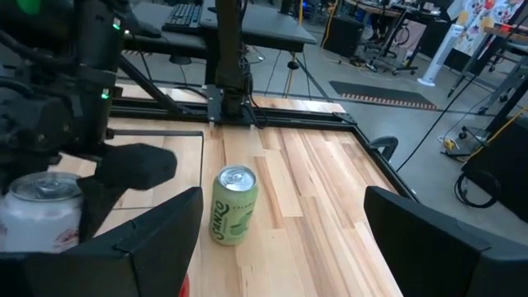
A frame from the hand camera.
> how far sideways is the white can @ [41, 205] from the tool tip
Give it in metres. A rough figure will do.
Left: 0.19 meters
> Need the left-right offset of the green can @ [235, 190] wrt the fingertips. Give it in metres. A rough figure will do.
Left: 0.05 meters
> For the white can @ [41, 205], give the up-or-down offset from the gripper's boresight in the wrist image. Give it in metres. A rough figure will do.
Down: 0.06 meters
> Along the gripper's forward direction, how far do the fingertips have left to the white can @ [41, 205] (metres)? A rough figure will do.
Approx. 0.09 meters
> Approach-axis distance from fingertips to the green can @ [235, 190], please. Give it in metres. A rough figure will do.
Approx. 0.22 meters
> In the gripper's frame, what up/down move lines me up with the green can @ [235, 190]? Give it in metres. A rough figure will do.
Down: 0.12 meters
